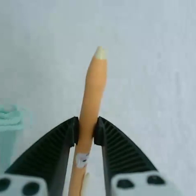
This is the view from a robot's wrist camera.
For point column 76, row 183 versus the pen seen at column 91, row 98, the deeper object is point column 76, row 183.
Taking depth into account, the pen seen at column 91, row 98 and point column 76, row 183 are 8 cm apart.
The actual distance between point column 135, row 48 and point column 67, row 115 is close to 13 cm.
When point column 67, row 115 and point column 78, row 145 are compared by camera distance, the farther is point column 67, row 115.
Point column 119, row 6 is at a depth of 22 cm.
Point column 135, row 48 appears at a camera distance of 24 cm.
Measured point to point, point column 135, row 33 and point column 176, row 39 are 5 cm apart.
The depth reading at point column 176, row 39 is 23 cm.
